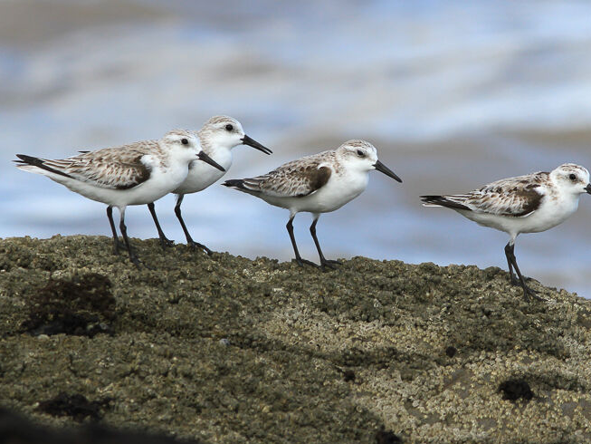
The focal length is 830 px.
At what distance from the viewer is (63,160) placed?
11.1 meters

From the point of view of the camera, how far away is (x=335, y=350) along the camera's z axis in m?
9.10

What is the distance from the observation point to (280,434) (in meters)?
7.59

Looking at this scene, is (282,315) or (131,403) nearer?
(131,403)

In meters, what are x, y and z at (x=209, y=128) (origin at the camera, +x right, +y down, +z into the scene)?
(-1.30, -1.42, 12.59)

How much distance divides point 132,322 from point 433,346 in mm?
3369

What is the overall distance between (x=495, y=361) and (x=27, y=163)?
6.44 meters

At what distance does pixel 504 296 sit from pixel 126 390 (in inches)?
203

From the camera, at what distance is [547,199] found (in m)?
11.5

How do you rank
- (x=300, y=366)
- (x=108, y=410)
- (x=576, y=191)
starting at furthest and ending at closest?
(x=576, y=191) → (x=300, y=366) → (x=108, y=410)

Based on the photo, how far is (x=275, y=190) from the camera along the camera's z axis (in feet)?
39.2

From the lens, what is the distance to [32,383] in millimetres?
7515

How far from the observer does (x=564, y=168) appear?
11.6m

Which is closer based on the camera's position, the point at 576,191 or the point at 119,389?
the point at 119,389

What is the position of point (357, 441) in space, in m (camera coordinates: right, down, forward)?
(0.59, 2.08, 7.83)

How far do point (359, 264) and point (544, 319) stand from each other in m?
2.55

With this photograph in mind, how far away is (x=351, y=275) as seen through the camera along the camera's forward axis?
10793 millimetres

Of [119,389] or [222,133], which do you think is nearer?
[119,389]

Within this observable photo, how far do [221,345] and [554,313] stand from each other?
14.1ft

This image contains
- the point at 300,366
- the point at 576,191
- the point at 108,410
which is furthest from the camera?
the point at 576,191

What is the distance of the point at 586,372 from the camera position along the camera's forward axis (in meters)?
9.30

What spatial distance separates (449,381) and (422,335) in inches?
30.5

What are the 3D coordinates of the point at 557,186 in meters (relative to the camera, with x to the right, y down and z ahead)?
(3.70, -0.50, 11.59)
